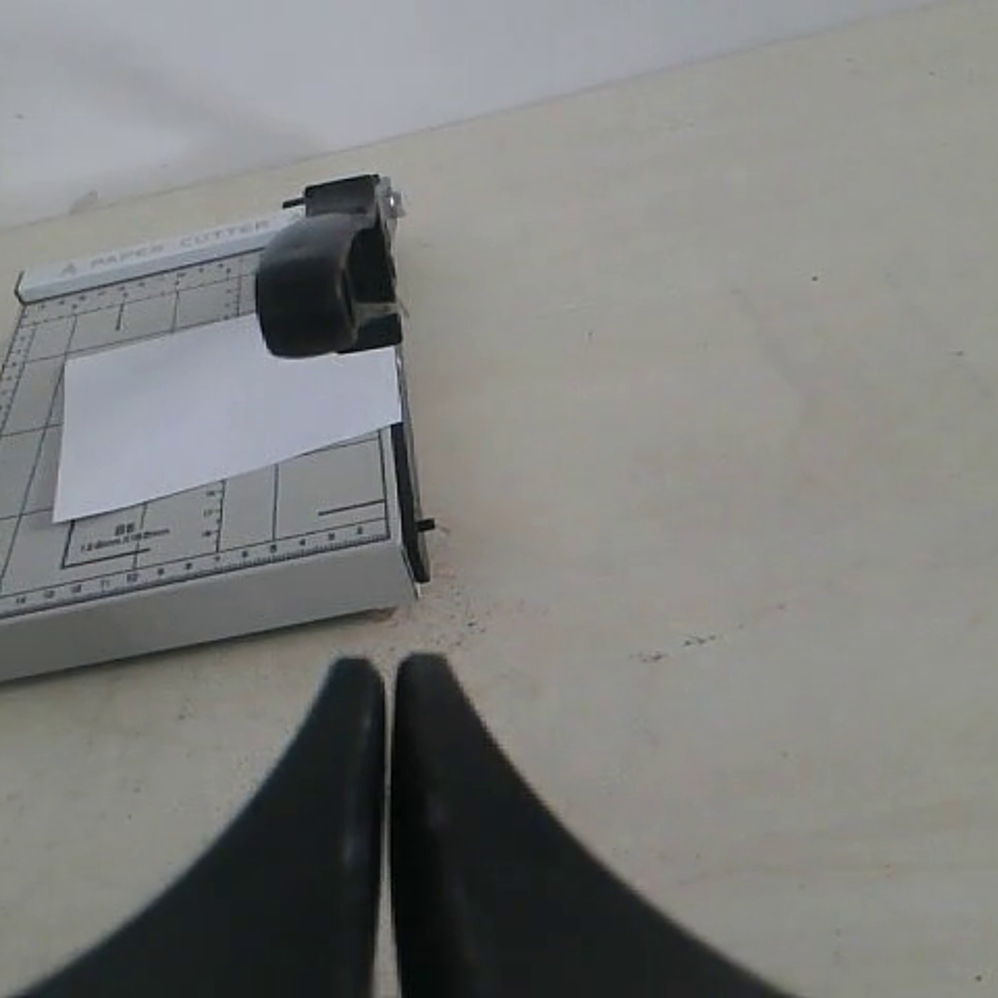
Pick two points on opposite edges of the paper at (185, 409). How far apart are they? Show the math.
Actual size ≈ 13.7 cm
Edge pixels: (63, 441), (394, 357)
Apparent size = √((394 - 63)² + (441 - 357)²) = 341 px
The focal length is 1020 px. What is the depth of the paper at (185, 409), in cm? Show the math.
Depth = focal length × actual size / apparent size = 1020 × 13.7 / 341 = 41.0 cm
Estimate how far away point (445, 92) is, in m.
0.599
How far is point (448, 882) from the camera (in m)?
0.073
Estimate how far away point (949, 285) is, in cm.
41.1
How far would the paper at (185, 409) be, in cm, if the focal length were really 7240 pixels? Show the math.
Depth = focal length × actual size / apparent size = 7240 × 13.7 / 341 = 290.9 cm
